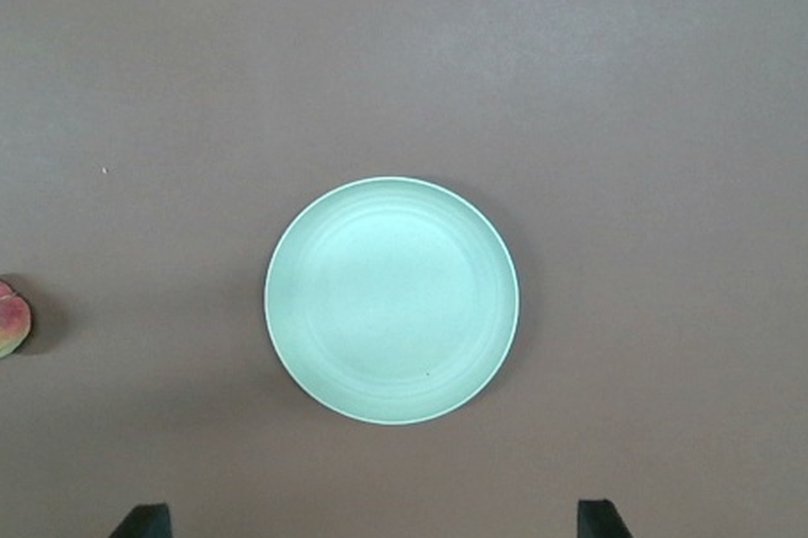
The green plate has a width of 22.3cm.
